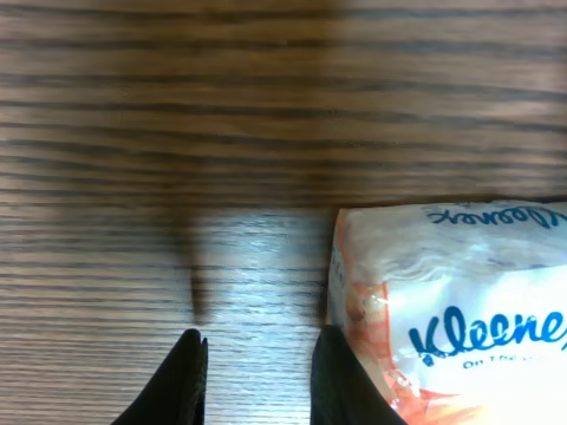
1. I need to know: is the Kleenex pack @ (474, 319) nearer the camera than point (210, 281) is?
yes
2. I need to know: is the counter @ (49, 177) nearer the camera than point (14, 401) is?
yes
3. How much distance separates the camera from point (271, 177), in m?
0.080 m
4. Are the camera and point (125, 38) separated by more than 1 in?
yes
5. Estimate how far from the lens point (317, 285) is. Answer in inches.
3.8 in
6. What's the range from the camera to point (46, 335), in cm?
10.2 cm
